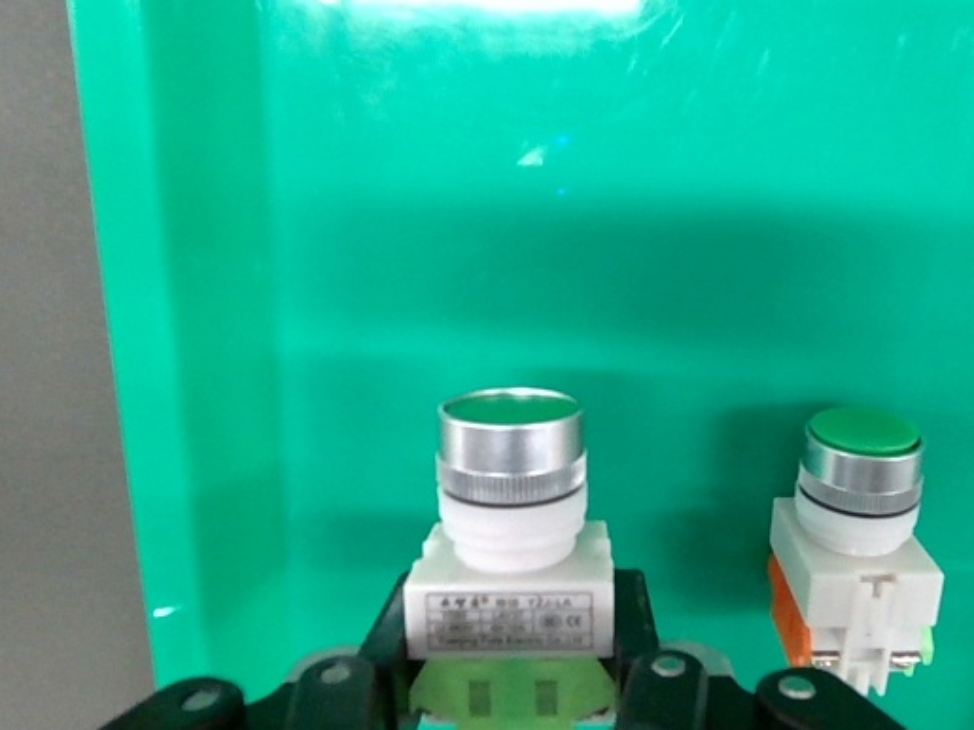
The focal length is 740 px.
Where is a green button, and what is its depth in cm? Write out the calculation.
Position in the image: (859, 430)
Edge pixels: (812, 431), (918, 431)
Span in the image = 918 - 812 = 106 px
Physical span ≈ 2.4 cm
Distance = focal length * physical span / span in the image = 740 * 2.4 / 106 = 16.8 cm
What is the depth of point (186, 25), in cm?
14.3
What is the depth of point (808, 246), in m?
0.173
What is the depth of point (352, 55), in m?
0.160
